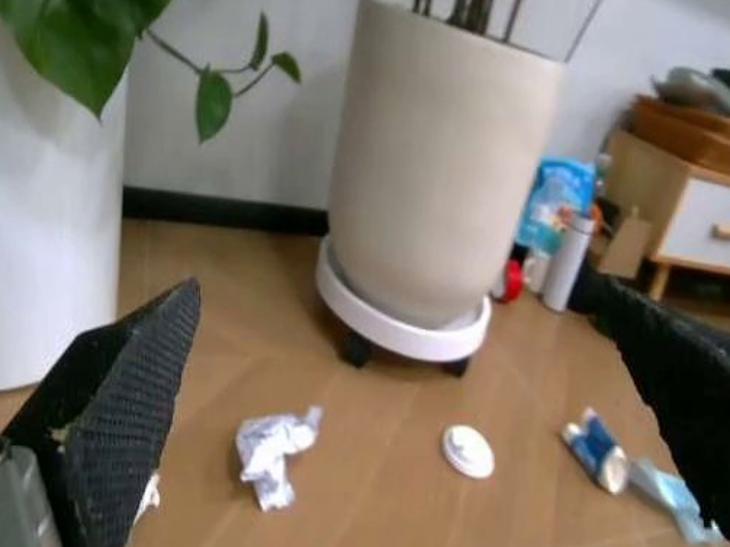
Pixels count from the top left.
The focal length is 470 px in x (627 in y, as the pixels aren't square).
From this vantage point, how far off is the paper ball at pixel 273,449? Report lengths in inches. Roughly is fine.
26 in
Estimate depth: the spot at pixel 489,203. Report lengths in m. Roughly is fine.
0.83 m
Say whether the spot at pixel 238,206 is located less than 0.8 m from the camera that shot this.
no
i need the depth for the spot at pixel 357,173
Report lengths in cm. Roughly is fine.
87 cm
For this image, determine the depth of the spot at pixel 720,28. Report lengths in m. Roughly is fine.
1.60 m
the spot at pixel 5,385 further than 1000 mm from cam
no
